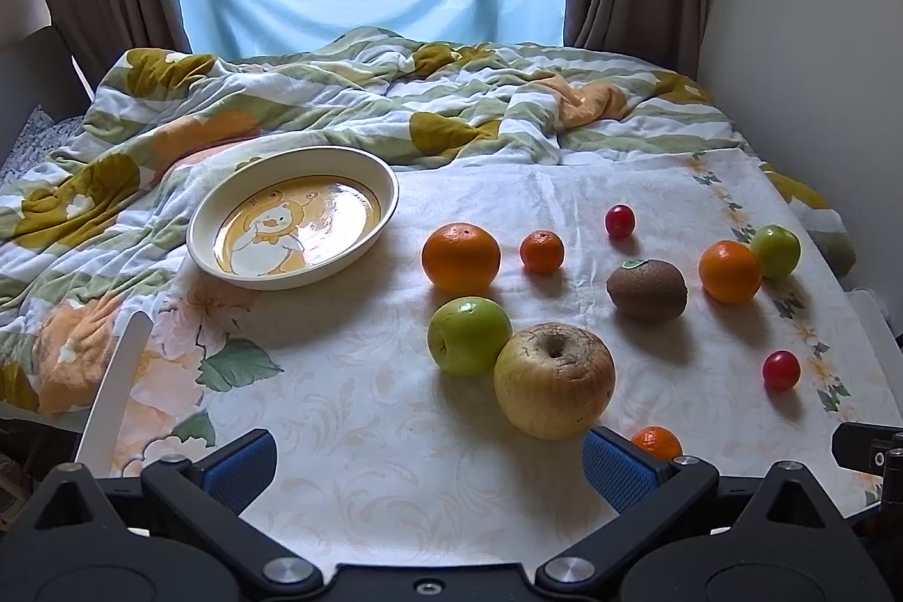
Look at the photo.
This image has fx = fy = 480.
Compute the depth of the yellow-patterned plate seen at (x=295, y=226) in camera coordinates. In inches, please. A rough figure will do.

17 inches.

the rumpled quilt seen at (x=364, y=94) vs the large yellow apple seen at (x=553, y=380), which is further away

the rumpled quilt

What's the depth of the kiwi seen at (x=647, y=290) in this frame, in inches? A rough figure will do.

I'd estimate 13 inches.

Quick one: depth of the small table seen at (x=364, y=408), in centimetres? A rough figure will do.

It's 31 centimetres away.

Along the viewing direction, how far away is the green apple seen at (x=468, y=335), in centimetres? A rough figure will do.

29 centimetres or so.

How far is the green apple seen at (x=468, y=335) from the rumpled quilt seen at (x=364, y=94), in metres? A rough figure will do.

~0.82 metres

